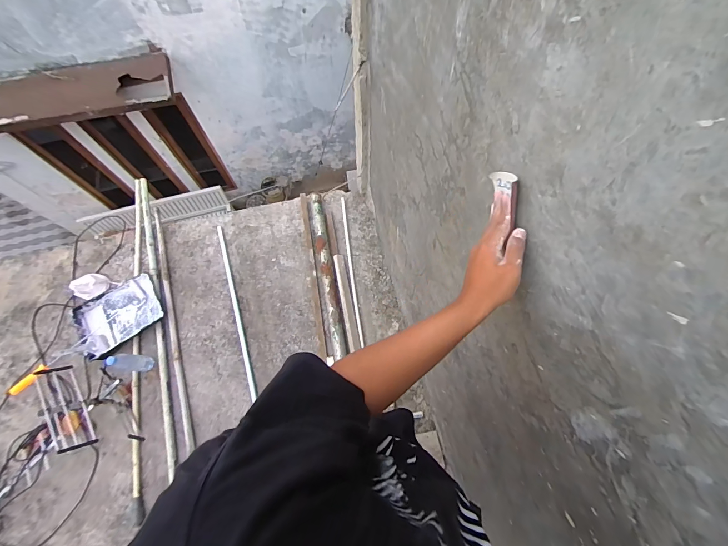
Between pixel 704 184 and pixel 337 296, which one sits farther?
pixel 337 296

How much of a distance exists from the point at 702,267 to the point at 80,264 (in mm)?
2349

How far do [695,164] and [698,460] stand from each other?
24.9 centimetres

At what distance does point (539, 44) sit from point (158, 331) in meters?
1.803

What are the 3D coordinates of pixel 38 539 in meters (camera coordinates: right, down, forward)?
(-1.331, 1.088, 1.357)

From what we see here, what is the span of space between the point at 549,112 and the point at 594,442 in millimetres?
399

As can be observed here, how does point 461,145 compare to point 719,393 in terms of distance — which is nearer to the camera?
point 719,393

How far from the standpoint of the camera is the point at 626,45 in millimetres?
263

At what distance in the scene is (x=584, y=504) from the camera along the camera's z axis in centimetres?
46.5

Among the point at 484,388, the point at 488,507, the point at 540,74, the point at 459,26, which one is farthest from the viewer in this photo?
the point at 488,507

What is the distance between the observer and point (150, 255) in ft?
5.851

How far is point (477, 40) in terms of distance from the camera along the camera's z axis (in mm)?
465

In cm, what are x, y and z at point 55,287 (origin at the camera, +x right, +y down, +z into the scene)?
(-167.4, 8.0, 180.4)

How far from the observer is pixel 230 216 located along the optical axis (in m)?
1.864

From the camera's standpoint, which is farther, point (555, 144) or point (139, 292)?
point (139, 292)

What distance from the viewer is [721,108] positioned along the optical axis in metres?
0.213

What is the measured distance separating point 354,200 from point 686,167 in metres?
1.727

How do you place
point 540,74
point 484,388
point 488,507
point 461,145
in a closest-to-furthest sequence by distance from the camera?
point 540,74 < point 461,145 < point 484,388 < point 488,507

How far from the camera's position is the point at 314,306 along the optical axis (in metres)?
1.674

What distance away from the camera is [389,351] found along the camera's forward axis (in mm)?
421

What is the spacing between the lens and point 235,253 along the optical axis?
1783mm

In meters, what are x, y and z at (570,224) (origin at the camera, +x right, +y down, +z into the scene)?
(0.228, -0.053, 0.367)

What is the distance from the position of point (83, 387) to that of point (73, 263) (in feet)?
2.307
